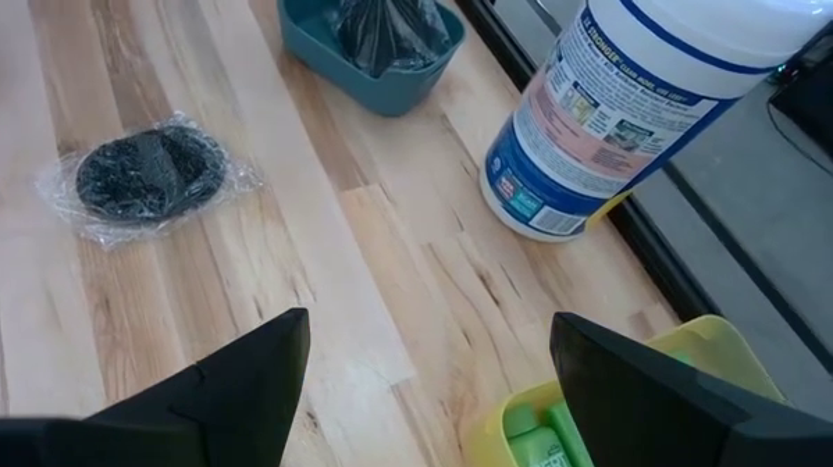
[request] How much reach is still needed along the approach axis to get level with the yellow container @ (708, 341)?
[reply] 0.159 m
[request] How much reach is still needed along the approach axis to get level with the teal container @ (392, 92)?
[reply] 0.295 m
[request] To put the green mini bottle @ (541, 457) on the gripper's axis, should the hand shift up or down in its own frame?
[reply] down
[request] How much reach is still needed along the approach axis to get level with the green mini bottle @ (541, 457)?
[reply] 0.115 m
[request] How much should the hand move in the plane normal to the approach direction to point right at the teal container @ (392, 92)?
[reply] left: 0.007 m; up: 0.049 m
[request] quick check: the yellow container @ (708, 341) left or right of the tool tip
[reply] right
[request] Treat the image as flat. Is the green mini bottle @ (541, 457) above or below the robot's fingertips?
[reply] below
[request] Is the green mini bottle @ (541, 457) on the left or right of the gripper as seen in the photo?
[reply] right
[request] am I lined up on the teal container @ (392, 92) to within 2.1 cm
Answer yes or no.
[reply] no
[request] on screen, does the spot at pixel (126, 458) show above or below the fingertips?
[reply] below
